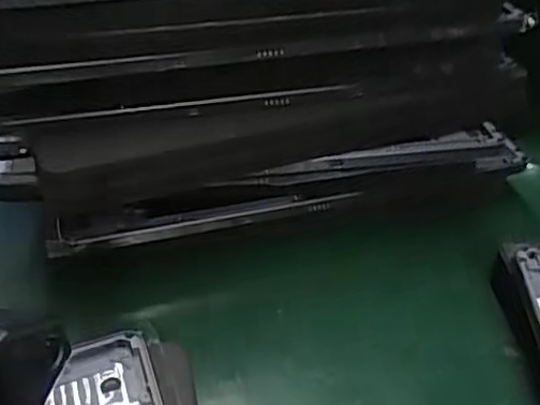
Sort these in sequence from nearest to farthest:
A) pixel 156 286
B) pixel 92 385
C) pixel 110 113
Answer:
pixel 92 385 < pixel 110 113 < pixel 156 286

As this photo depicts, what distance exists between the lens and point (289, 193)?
0.321 meters

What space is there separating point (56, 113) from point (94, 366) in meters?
0.106

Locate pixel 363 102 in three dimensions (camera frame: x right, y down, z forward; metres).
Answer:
(0.045, -0.048, 0.309)

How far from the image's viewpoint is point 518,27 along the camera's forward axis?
30.5cm

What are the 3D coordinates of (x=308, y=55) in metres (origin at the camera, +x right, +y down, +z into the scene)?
(0.017, -0.065, 0.282)

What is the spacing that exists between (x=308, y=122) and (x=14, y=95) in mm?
127

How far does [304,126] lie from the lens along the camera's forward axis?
0.298m

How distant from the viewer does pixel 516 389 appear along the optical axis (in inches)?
11.19

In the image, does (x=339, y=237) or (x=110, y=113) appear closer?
(x=110, y=113)

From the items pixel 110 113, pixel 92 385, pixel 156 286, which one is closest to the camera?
pixel 92 385

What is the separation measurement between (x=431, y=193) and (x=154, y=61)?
166 millimetres

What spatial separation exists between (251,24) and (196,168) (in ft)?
0.221

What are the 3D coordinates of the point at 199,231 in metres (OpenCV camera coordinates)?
(-0.035, 0.015, 0.323)

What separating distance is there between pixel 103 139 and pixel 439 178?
174 millimetres

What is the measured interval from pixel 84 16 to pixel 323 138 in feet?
0.395

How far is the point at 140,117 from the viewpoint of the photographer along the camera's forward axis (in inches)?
11.46

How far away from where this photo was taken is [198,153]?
279mm

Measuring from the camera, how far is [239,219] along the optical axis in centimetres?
32.5

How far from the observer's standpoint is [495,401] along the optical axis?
27.9cm

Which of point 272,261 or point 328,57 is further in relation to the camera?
point 272,261

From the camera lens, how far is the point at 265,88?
11.56 inches

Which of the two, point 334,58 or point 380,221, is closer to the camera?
point 334,58
